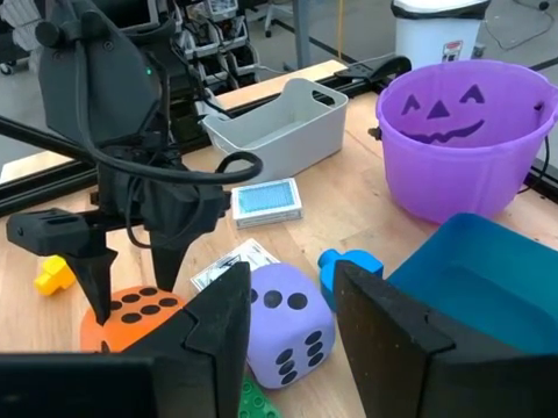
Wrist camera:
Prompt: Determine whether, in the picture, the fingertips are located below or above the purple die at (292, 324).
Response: above

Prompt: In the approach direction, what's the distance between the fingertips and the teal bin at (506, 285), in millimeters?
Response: 229 mm

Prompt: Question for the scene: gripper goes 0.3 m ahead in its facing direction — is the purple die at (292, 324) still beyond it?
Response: no

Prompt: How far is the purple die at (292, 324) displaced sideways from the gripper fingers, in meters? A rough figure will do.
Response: 0.02 m to the right

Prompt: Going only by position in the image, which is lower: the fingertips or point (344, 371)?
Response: point (344, 371)

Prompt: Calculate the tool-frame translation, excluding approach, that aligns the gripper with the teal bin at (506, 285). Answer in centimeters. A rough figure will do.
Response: 24 cm to the right and 15 cm down

